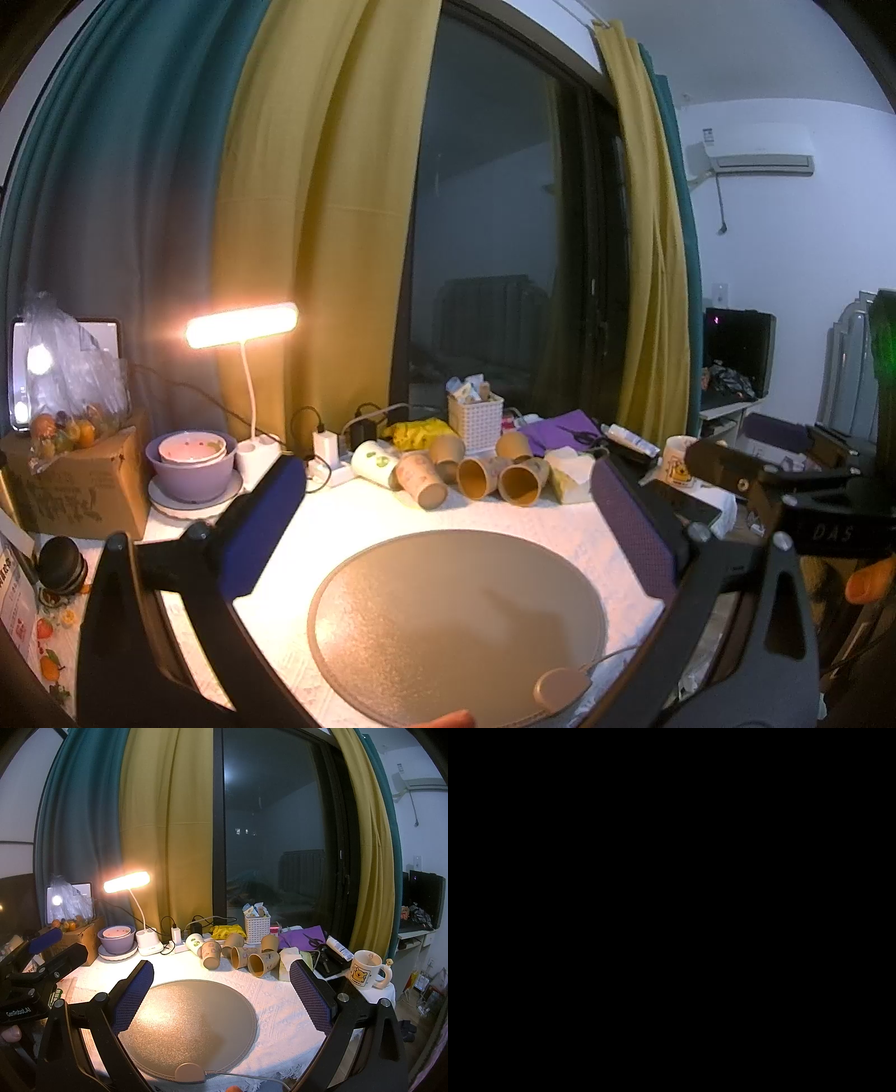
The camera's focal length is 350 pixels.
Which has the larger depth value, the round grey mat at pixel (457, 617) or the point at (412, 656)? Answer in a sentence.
The round grey mat at pixel (457, 617) is deeper.
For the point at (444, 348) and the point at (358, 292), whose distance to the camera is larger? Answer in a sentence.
The point at (444, 348) is the more distant one.
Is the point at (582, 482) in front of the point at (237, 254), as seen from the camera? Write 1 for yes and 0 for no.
0
